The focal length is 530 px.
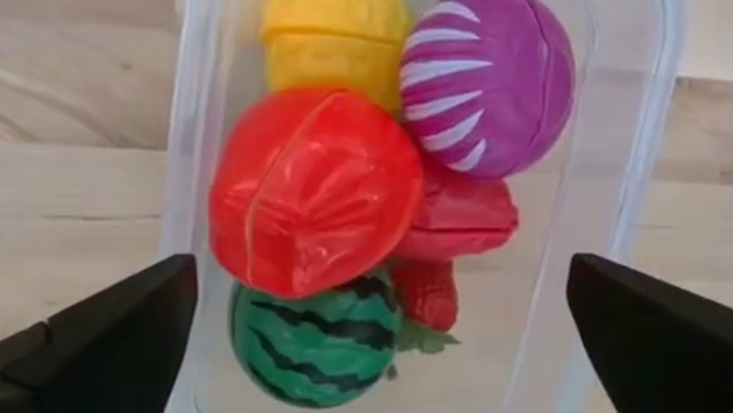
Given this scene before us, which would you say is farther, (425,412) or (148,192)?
(425,412)

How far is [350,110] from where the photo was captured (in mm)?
141

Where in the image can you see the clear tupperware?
(417,181)

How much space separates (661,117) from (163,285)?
0.738ft

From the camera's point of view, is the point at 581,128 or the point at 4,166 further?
the point at 581,128

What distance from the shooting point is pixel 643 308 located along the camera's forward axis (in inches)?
3.46

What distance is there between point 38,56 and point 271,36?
0.096 m

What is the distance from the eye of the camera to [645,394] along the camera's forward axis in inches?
3.48

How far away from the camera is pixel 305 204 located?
5.36 inches

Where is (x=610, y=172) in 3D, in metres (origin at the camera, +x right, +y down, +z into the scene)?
(0.107, -0.015, 0.238)

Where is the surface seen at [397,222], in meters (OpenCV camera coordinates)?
(0.008, 0.004, 0.145)

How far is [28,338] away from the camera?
2.66 inches

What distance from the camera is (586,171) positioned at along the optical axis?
0.775ft

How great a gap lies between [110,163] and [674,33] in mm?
238

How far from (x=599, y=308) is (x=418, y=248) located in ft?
0.256

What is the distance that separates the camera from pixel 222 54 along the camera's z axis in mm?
200

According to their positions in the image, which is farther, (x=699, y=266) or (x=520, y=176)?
(x=699, y=266)

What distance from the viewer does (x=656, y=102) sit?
0.233 metres
